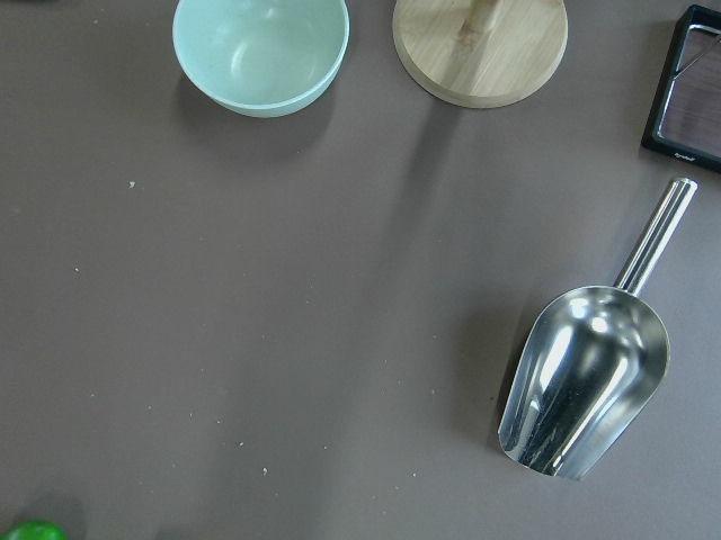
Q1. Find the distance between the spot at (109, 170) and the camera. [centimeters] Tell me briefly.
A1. Measured from the camera, the spot at (109, 170) is 43.8 centimeters away.

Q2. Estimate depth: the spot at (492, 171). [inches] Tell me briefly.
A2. The estimated depth of the spot at (492, 171) from the camera is 17.2 inches.

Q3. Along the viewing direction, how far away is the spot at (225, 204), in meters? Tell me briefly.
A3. From where the picture was taken, the spot at (225, 204) is about 0.432 meters away.

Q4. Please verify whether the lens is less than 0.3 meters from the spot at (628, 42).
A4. No.

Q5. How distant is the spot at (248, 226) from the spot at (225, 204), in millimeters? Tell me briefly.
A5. Going straight from the spot at (225, 204) to the spot at (248, 226) covers 27 millimeters.

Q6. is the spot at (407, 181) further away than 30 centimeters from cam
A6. Yes.

